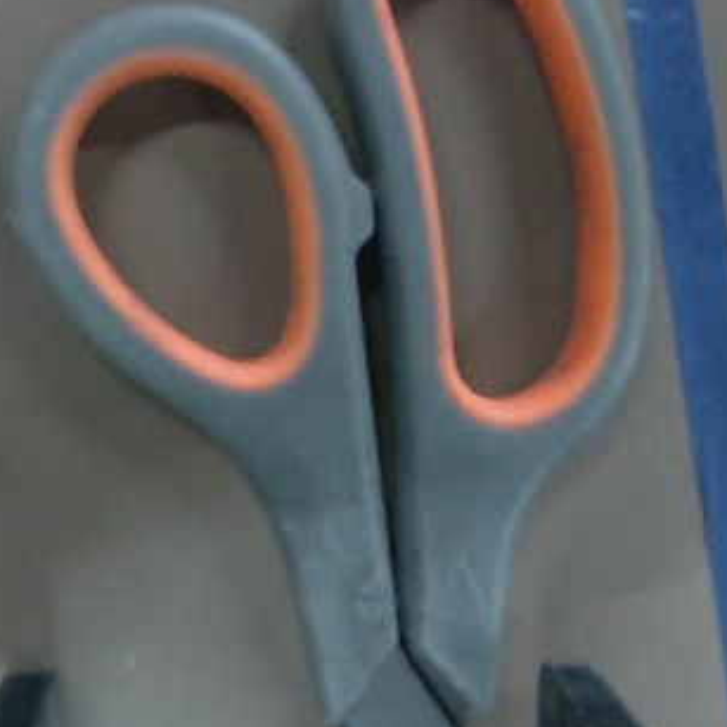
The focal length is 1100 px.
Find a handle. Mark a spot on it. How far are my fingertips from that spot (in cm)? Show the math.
Where the fingertips would meet: at (297, 721), depth ≈ 16.0 cm
Handle: at (472, 458), depth ≈ 13.9 cm
Ahead = object depth - fingertip depth = 13.9 - 16.0 = -2.1 cm
Right of the fingertips ≈ 2.0 cm
Down from the fingertips ≈ -4.1 cm
Straight-line distance = √(ahead² + right² + down²) = √((-2.1)² + 2.0² + (-4.1)²) = 5.0 cm
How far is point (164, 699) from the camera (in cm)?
14.9
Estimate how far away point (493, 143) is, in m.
0.146
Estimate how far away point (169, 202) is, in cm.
14.3
